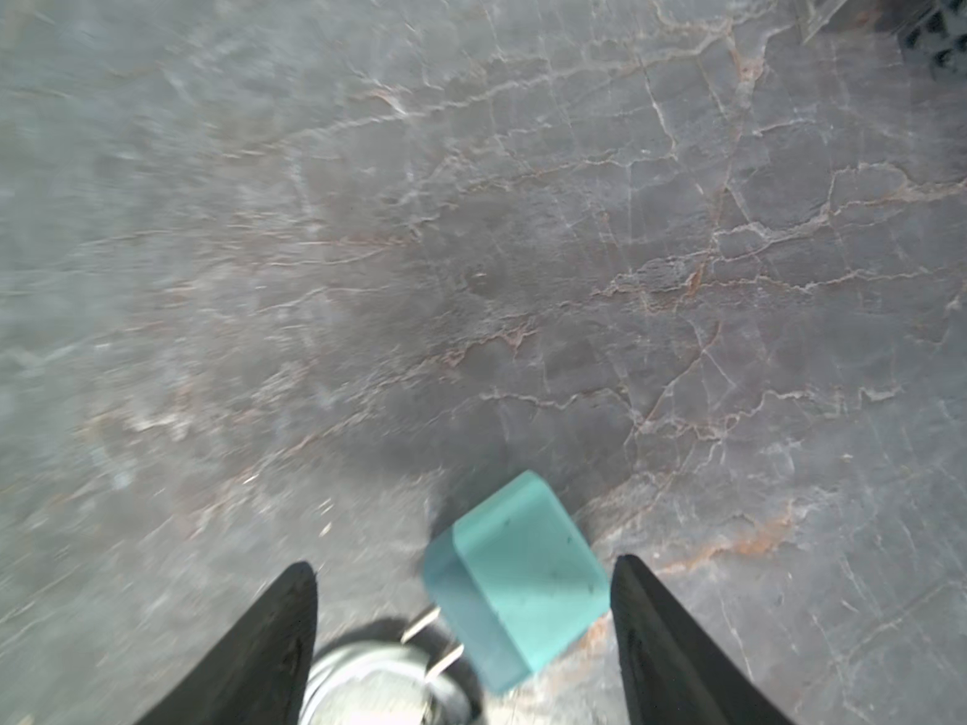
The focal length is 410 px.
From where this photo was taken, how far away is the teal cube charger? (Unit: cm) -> 12.0 cm
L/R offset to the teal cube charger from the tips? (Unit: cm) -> 1.6 cm to the right
